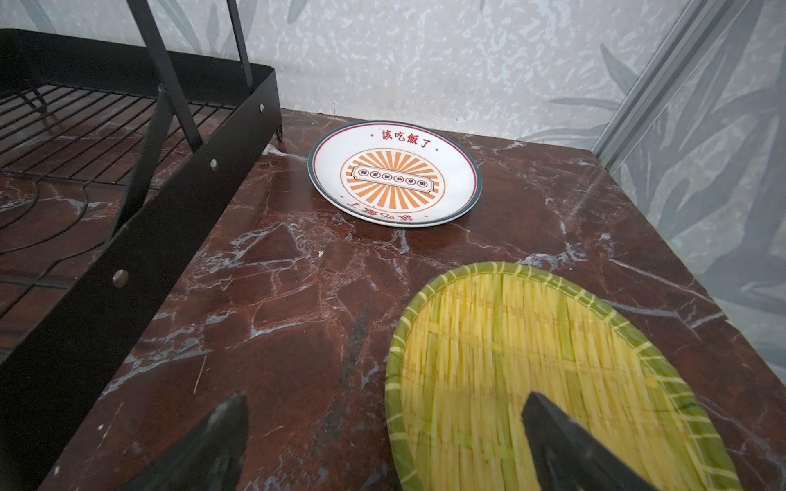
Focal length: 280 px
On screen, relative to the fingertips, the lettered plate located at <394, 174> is higher.
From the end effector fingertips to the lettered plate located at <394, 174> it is 24.5 cm.
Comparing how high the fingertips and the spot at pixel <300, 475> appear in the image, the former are higher.
